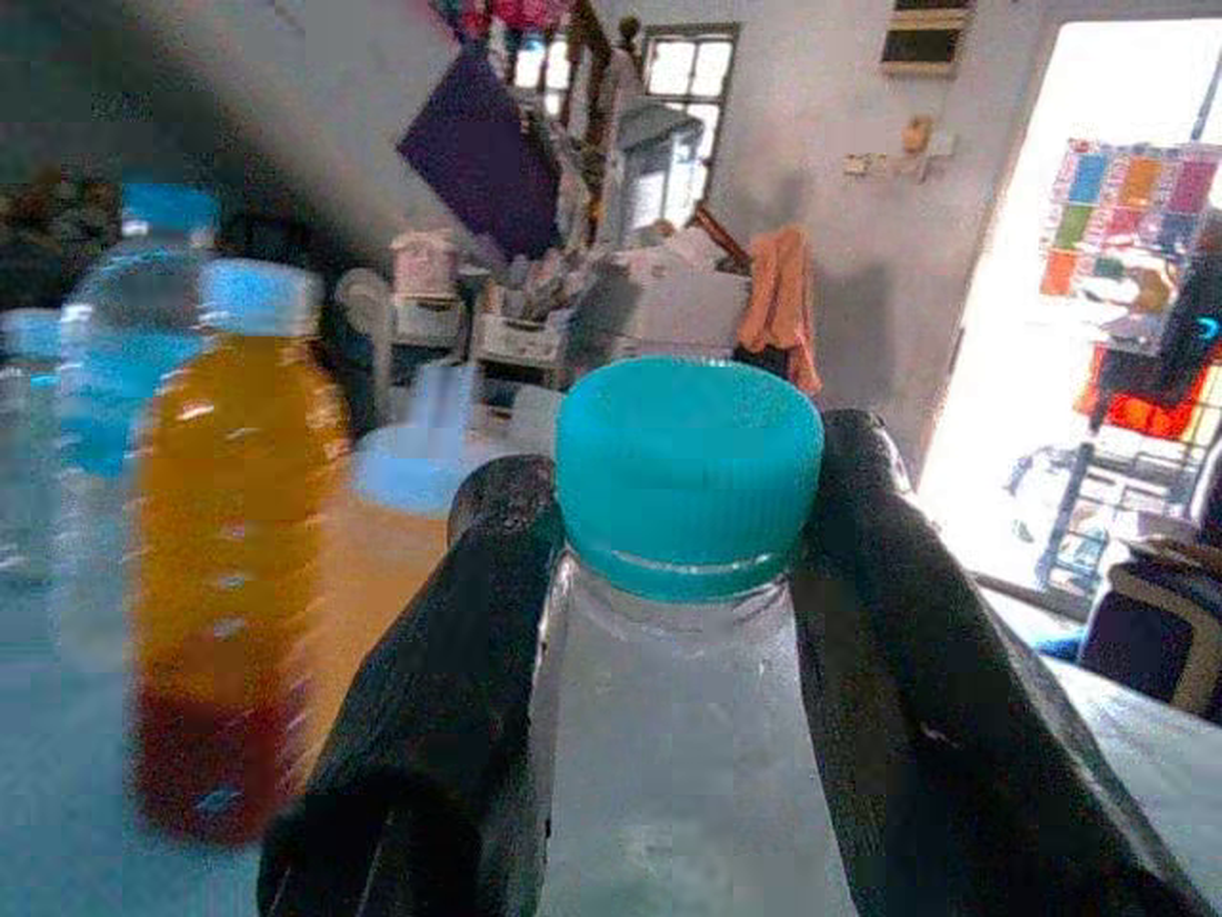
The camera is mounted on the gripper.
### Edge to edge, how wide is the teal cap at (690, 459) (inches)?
around 1.1 inches

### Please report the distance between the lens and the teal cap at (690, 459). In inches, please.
around 3.0 inches

